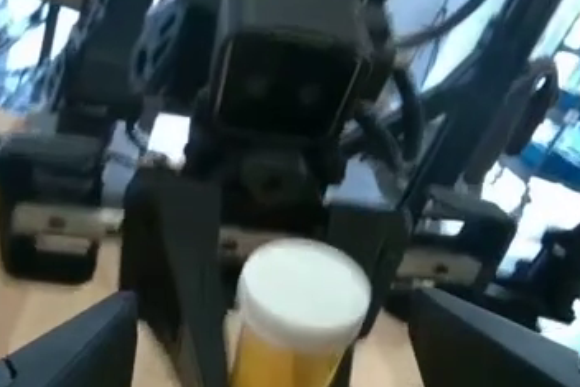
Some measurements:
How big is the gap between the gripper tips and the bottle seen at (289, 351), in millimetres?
roughly 10 mm
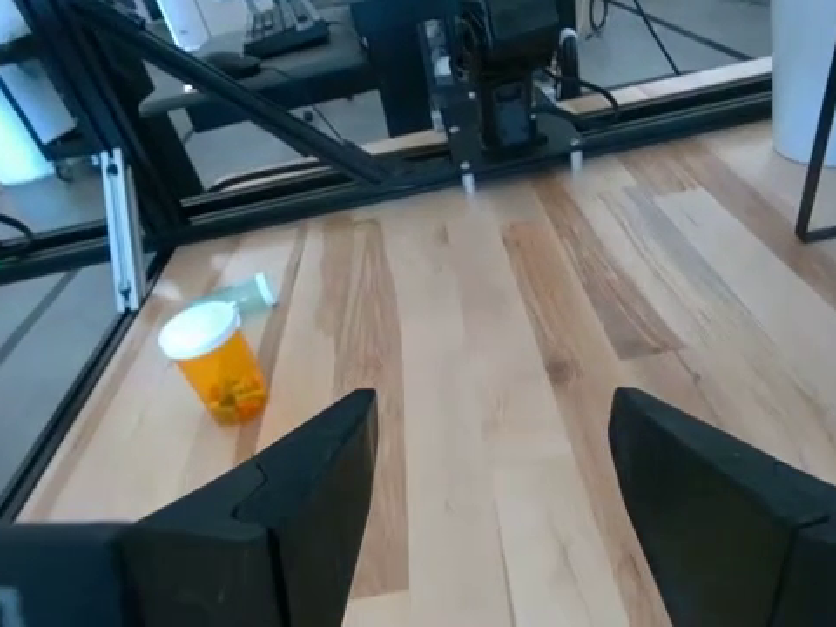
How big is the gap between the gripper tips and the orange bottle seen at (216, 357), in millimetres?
roughly 259 mm
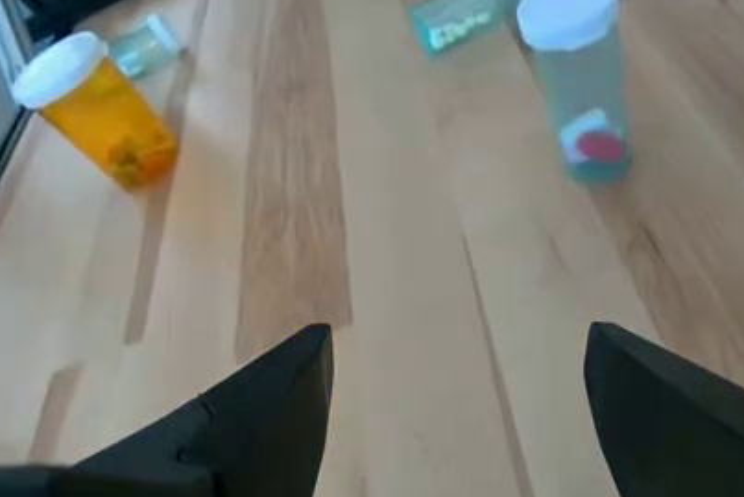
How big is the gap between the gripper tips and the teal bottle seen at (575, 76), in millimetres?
roughly 96 mm
